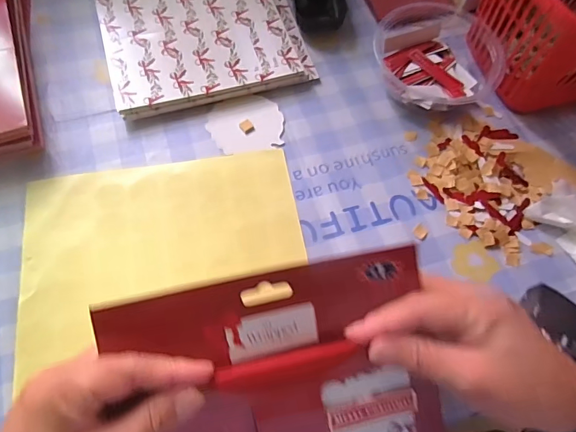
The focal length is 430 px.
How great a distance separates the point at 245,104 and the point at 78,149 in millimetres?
156

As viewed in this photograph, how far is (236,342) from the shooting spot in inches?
9.71

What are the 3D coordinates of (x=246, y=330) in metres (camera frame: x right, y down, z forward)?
(-0.025, 0.068, 0.249)

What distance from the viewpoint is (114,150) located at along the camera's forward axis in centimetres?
37.0

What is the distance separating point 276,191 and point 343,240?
70mm

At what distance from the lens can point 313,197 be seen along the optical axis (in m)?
0.36

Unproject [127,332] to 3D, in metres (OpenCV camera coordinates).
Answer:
(-0.089, 0.064, 0.229)

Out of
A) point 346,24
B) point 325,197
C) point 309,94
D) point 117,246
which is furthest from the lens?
point 346,24

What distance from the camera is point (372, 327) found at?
0.832ft

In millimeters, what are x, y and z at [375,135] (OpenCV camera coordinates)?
(79, -73, 396)

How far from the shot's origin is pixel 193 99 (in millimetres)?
386

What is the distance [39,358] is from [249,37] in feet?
1.10

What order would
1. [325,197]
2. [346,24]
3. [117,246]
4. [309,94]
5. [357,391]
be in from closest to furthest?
[357,391] → [117,246] → [325,197] → [309,94] → [346,24]

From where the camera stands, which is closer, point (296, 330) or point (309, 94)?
point (296, 330)

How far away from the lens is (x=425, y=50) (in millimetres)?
427

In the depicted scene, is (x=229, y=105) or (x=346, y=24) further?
(x=346, y=24)

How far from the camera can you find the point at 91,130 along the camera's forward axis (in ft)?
1.23

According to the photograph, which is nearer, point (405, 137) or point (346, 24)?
point (405, 137)

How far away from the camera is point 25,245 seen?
32.6cm

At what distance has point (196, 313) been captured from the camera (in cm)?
24.3

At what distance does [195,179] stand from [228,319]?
153 millimetres

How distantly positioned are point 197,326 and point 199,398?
1.52 inches

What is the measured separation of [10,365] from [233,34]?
34.2 centimetres
